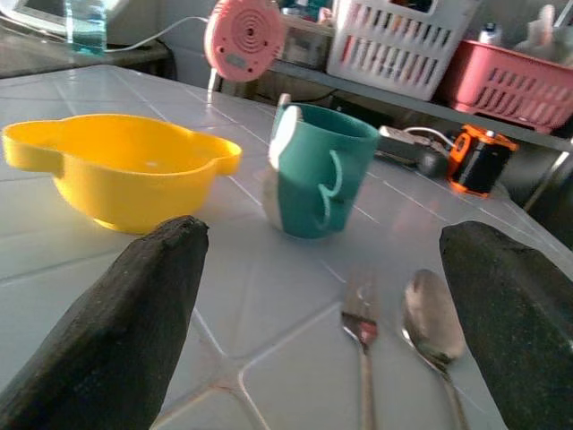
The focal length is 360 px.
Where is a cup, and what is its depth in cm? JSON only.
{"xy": [320, 150], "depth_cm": 24.7}
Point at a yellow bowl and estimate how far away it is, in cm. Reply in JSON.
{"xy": [136, 175], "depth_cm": 20.4}
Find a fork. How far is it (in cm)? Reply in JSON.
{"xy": [359, 308], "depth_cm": 23.4}
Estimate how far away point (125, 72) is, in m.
0.70
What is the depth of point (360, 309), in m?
0.23
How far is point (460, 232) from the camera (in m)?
0.09
